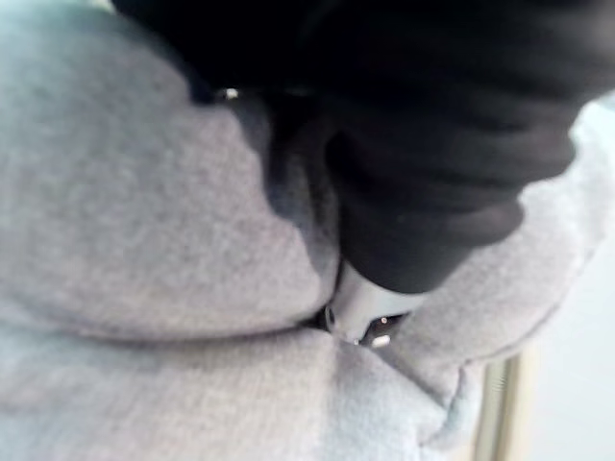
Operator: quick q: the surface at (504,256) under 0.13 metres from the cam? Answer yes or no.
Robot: yes
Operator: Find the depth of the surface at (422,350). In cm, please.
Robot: around 10.0 centimetres
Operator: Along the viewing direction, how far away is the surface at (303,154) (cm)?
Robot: around 7.5 centimetres
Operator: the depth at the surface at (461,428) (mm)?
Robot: around 109 millimetres
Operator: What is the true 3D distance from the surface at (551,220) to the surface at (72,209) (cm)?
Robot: around 12.6 centimetres
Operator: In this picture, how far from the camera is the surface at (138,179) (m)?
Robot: around 0.078 metres
